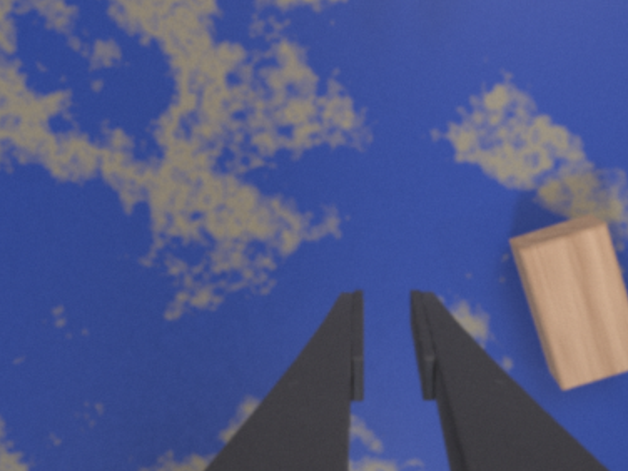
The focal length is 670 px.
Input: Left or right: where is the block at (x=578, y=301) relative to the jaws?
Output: Right for the block at (x=578, y=301).
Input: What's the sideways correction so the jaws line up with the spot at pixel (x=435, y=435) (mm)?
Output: Just about 19mm to the right.
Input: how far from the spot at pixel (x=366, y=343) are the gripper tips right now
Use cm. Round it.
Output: Close to 7cm.
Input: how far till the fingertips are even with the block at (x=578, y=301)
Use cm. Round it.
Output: Around 5cm to go.
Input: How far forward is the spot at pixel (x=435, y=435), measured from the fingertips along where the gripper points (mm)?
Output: 61mm in the pointing direction.
